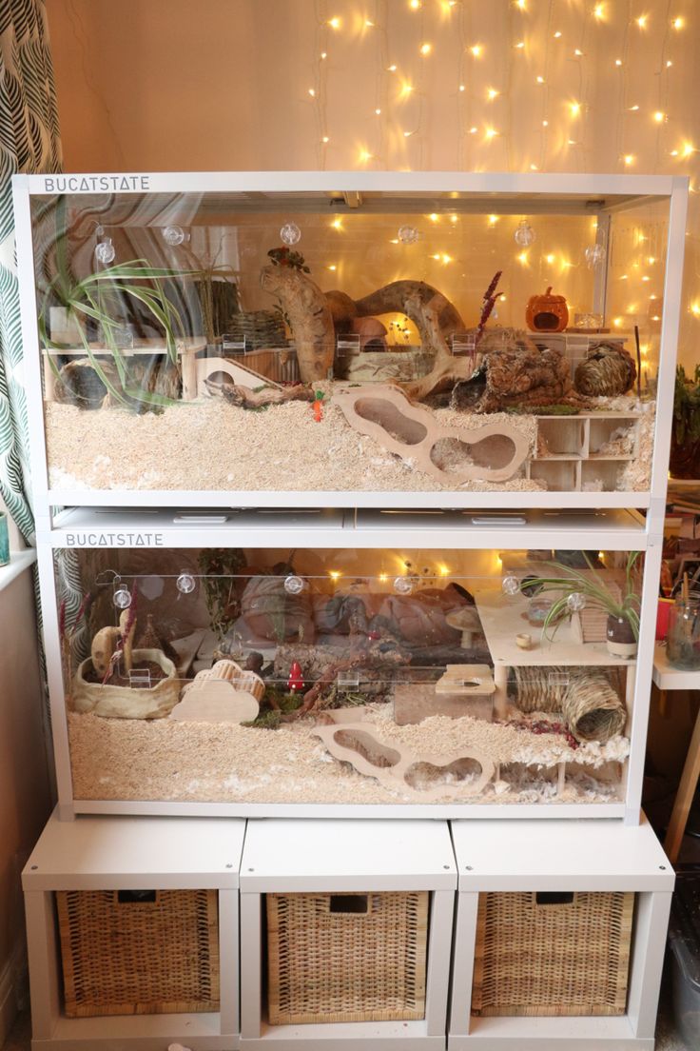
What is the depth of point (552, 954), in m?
1.824
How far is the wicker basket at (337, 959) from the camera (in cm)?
180.8
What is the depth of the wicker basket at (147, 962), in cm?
180.8
